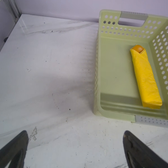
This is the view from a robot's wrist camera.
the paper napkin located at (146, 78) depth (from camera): 0.259 meters
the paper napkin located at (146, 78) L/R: right
